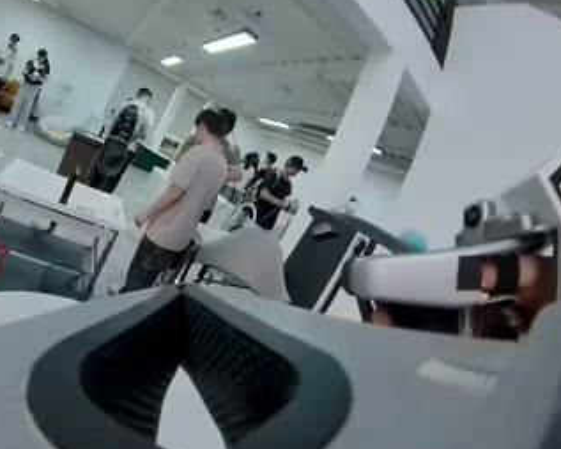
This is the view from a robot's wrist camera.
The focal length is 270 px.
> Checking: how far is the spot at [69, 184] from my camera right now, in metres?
Maybe 0.976 m.
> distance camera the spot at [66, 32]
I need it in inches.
Maybe 117.9 in.
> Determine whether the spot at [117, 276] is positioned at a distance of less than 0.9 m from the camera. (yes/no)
No.
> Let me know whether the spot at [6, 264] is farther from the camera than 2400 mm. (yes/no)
No.
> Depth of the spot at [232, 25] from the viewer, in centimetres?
Roughly 283.2 cm.
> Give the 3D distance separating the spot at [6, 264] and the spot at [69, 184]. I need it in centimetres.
67.7 cm
